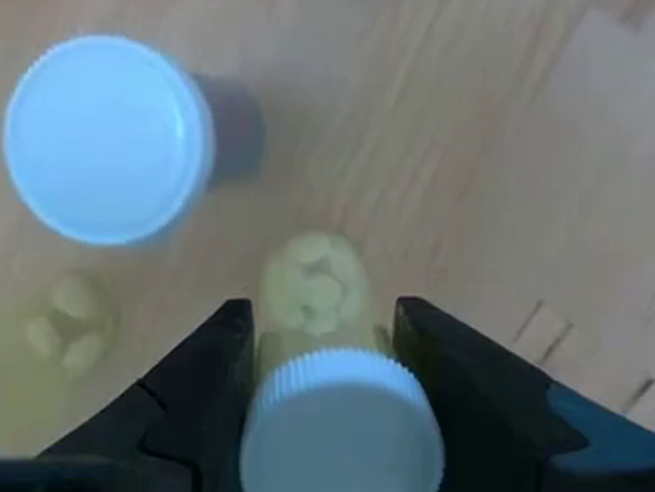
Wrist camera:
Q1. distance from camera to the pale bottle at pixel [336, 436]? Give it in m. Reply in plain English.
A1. In camera coordinates, the pale bottle at pixel [336, 436] has a depth of 0.076 metres.

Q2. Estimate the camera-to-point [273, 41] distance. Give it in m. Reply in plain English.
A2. The distance from the camera to point [273, 41] is 0.131 metres.

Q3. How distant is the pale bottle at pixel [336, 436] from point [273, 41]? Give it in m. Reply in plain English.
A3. The direct distance between point [273, 41] and the pale bottle at pixel [336, 436] works out to 0.084 metres.

